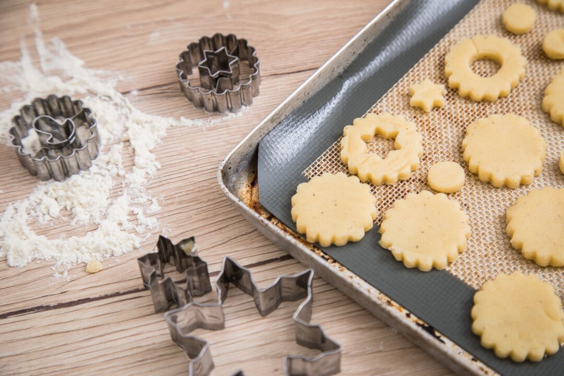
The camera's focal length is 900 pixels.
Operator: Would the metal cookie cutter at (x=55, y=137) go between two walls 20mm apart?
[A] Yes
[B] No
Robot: [B]
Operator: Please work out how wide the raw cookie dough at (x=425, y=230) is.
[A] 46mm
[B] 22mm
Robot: [A]
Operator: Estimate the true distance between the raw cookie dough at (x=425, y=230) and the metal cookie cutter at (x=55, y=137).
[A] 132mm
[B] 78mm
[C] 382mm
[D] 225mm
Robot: [D]
